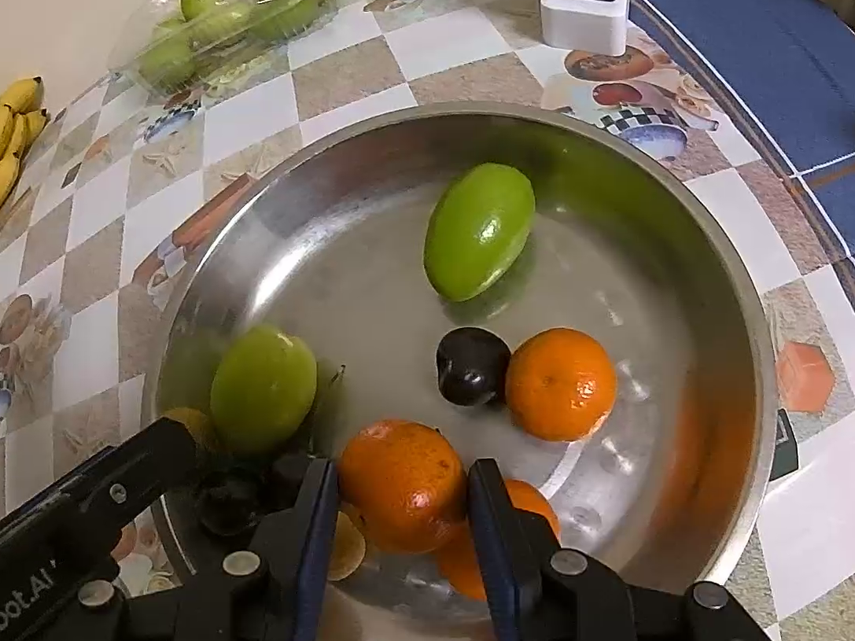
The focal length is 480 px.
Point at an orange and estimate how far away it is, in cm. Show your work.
Pixel: (562, 378)
Endpoints: (560, 328), (560, 440)
Span in pixels = 440 − 328 = 112 px
Actual span ≈ 3.5 cm
Depth = focal length × actual span / span in pixels = 480 × 3.5 / 112 = 15.0 cm
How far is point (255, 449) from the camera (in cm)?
17.2
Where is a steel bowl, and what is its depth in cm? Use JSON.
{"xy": [318, 250], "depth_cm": 21.6}
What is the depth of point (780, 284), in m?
0.152
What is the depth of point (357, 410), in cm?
18.7
